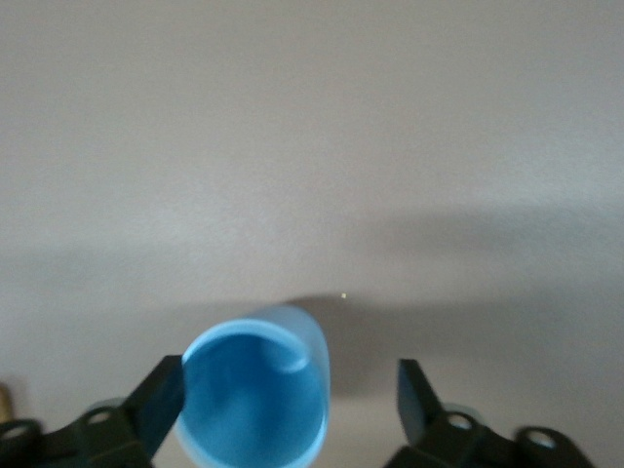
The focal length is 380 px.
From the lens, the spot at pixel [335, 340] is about 28.1 cm away.
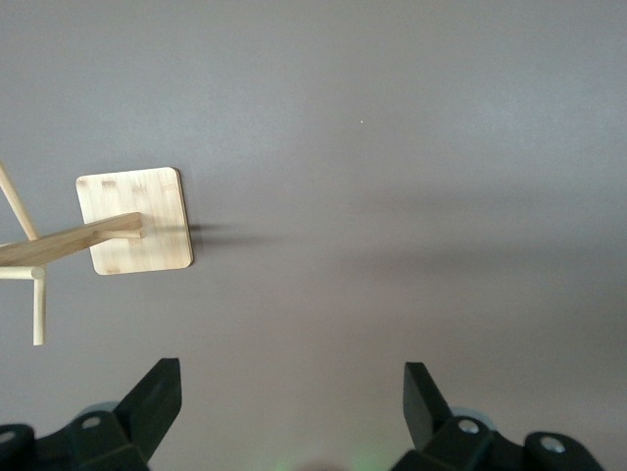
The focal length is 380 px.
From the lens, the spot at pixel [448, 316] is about 63.6 cm away.
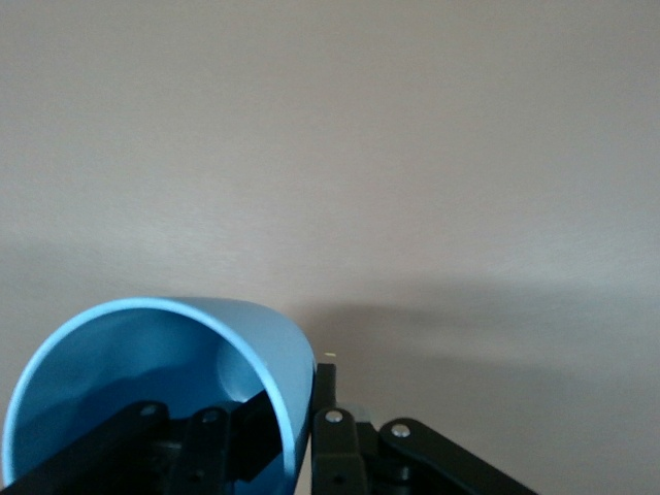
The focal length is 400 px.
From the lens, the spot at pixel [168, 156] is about 28.4 cm away.
